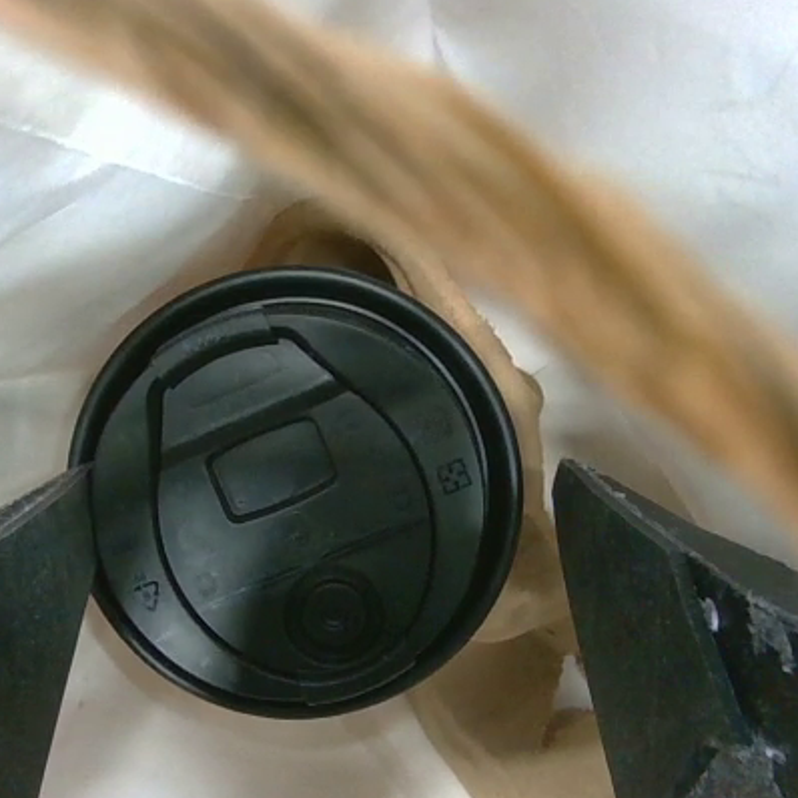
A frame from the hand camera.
Which direction and how far sideways to align the fingertips with the black lid @ [299, 442] in mm? No need to be exact.
Answer:
left: 5mm
